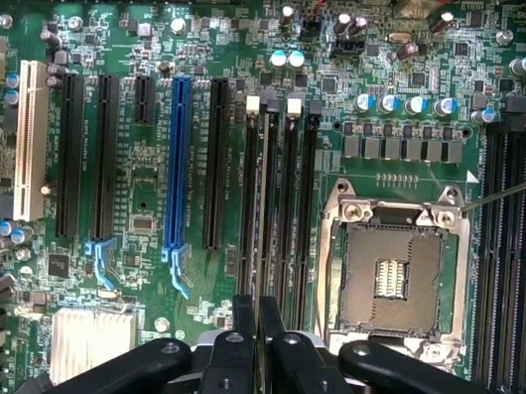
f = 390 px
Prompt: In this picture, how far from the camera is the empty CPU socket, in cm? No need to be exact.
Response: 21 centimetres

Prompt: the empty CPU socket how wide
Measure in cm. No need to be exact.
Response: 5 centimetres

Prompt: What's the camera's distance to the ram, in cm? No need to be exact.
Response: 21 centimetres

